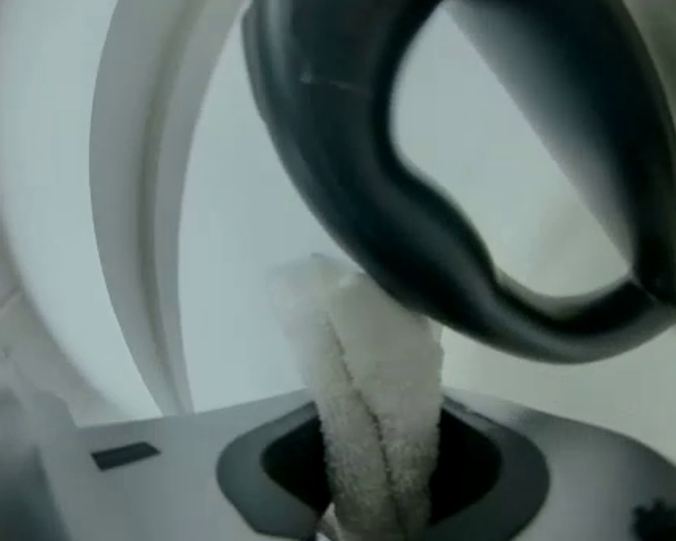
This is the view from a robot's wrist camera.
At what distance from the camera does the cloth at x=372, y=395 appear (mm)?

The depth is 73 millimeters.

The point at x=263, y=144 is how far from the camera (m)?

I'd estimate 0.431 meters.

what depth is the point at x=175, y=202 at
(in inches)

Looks like 21.4 inches.

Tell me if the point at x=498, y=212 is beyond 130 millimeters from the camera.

yes

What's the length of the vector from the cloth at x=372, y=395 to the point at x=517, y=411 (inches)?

Best guess: 2.0 inches.

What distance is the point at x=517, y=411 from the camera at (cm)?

6.0 centimeters from the camera.

